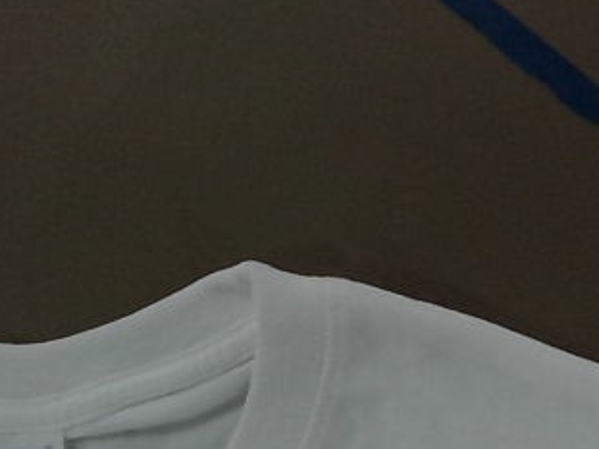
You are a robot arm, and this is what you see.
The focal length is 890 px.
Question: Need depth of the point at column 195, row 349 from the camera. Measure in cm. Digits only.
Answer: 26.5

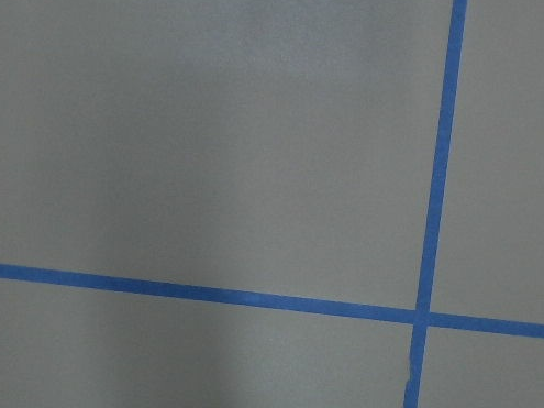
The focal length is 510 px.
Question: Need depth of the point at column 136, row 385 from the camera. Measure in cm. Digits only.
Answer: 35.6

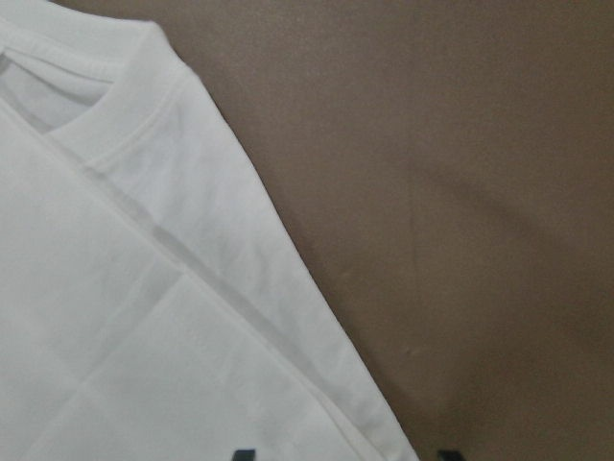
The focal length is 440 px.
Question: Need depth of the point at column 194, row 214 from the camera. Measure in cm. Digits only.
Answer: 17.6

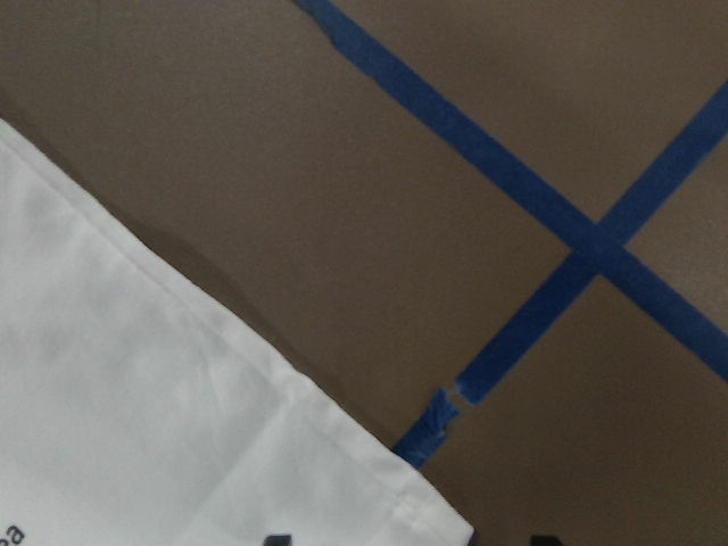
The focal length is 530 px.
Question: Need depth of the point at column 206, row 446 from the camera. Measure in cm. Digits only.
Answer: 16.9

